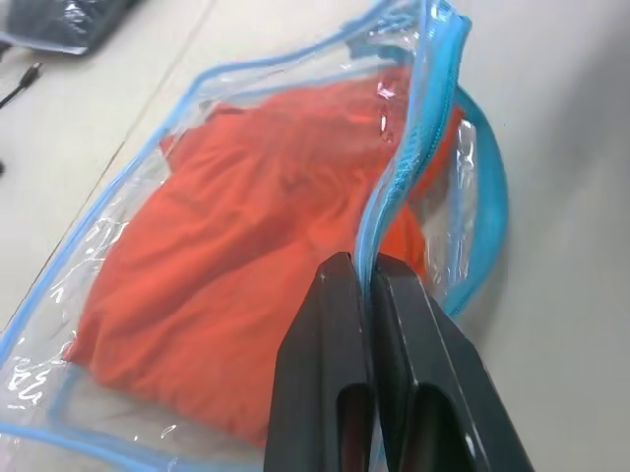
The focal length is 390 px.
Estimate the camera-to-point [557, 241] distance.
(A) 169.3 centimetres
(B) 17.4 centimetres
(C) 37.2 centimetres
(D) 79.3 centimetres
B

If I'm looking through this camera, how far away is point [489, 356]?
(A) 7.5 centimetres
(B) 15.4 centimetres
B

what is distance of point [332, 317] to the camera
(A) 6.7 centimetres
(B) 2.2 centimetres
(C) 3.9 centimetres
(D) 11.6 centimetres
A

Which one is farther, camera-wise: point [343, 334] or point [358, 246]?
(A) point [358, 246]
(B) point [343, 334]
A

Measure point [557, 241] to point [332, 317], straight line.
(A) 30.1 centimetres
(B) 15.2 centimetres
B

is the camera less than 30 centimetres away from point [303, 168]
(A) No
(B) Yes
B

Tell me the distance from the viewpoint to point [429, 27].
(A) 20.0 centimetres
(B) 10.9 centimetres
B

